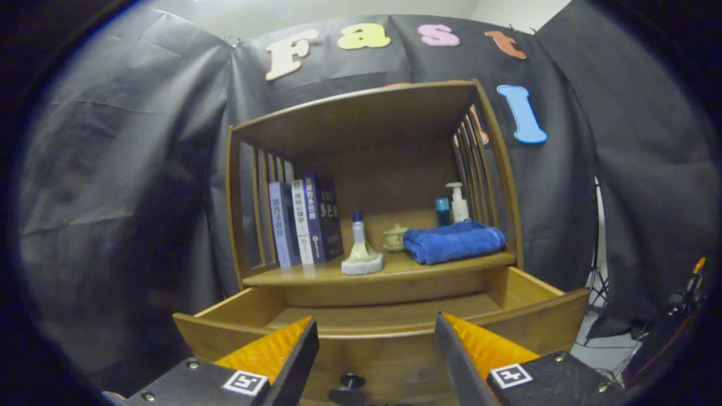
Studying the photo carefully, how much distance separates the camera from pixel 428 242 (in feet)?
1.281

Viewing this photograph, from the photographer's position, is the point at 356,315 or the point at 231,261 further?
the point at 231,261

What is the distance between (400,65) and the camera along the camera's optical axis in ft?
2.712

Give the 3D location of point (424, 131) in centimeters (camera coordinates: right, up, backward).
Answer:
(17.7, 23.9, -64.7)

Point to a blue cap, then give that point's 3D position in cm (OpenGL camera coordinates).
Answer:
(357,216), at (-0.9, -4.2, -65.3)

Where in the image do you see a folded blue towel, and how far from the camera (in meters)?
[455, 241], 0.386 meters

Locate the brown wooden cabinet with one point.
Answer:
(487, 146)

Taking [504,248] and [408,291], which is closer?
[504,248]

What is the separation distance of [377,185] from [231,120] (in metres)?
0.674

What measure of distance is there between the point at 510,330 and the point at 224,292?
2.805ft

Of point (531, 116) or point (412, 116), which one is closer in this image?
point (412, 116)

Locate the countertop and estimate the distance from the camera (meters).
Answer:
(414, 267), 0.384 meters

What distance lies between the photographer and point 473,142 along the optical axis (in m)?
0.508

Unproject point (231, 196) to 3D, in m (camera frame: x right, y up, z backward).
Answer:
(-0.267, 0.023, -0.444)

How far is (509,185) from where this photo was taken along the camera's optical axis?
349 millimetres

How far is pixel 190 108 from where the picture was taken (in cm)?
66.1

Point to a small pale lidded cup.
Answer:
(395, 237)

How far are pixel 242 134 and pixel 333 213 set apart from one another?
368 millimetres

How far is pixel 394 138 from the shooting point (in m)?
0.694

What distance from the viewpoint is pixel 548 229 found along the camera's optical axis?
67.0 centimetres

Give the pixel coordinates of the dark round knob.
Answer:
(348,382)

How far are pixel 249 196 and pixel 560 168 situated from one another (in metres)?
1.165

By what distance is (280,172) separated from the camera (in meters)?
0.707
